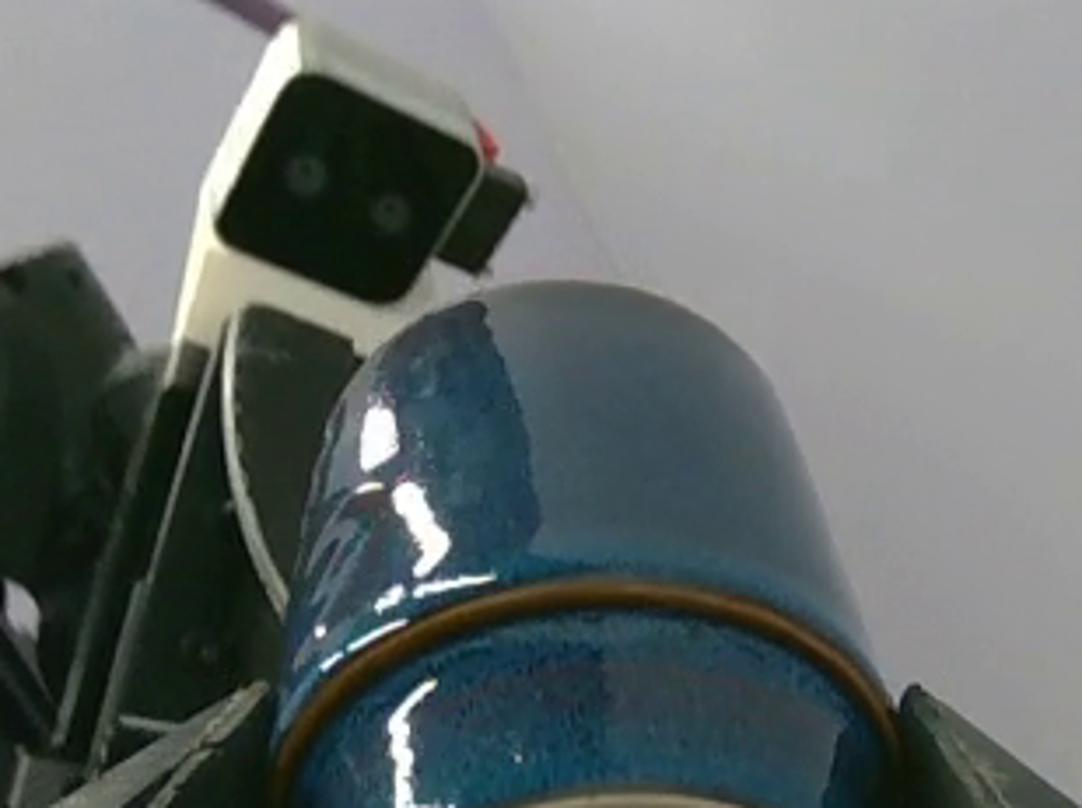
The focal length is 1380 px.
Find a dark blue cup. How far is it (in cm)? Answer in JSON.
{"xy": [586, 757], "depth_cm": 10.9}
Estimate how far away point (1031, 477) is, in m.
0.687
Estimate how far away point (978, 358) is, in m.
0.676
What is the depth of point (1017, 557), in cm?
72.5
